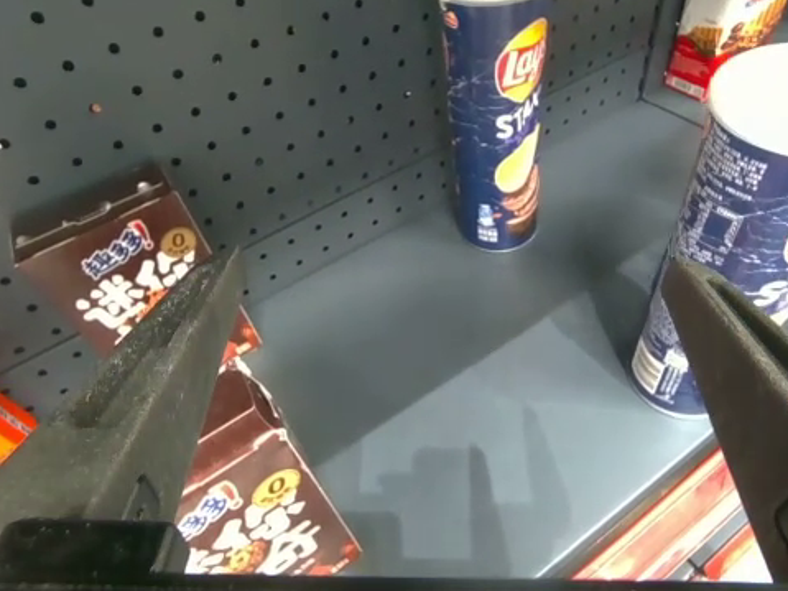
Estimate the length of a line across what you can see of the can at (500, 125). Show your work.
True size ≈ 6.0 cm
Opposite edges: (451, 125), (538, 125)
Apparent size = 538 - 451 = 87 px
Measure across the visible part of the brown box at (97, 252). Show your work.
True size ≈ 9.1 cm
Opposite edges: (51, 297), (169, 184)
Apparent size = √((169 - 51)² + (297 - 184)²) = 163 px
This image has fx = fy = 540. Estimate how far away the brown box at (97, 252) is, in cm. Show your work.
Depth = focal length × true size / apparent size = 540 × 9.1 / 163 = 30.1 cm
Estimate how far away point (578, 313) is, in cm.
40.4
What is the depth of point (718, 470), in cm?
32.5
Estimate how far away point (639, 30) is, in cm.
49.2
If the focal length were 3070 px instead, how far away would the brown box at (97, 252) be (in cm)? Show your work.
Depth = focal length × true size / apparent size = 3070 × 9.1 / 163 = 171.4 cm
